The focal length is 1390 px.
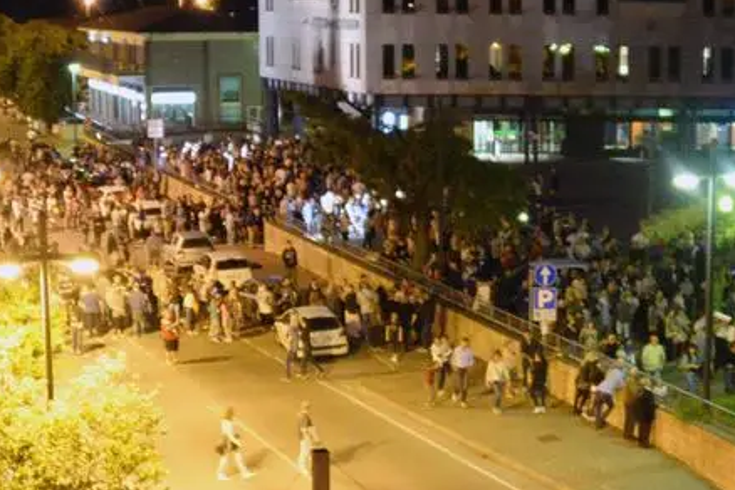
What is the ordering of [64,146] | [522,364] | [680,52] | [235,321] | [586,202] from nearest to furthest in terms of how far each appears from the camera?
[522,364] < [235,321] < [586,202] < [680,52] < [64,146]

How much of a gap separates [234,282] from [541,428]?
40.0 feet

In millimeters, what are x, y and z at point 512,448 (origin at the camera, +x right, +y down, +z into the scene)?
(2334, 3264, 22487)

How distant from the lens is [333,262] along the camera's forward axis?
35983mm

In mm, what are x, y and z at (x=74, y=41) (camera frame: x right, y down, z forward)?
(-16060, -11240, 77497)

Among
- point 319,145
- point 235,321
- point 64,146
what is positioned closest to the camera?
point 235,321

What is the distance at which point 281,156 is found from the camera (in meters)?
49.6

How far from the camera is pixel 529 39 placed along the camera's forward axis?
5865 cm

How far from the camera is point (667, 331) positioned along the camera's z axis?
2527 centimetres

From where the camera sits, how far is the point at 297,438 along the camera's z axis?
2340 cm

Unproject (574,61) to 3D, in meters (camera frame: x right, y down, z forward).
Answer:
(8.82, -7.82, 58.59)

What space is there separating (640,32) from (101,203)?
2610 cm

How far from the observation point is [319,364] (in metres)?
28.1

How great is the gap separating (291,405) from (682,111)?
37.1 meters

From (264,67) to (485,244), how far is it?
3986cm

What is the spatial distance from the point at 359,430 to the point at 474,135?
3677 cm

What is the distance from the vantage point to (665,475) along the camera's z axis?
830 inches

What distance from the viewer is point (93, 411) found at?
533 inches

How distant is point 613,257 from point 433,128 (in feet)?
17.3

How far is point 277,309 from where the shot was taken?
31.8 metres

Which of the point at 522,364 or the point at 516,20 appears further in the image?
the point at 516,20

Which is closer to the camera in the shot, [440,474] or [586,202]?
[440,474]
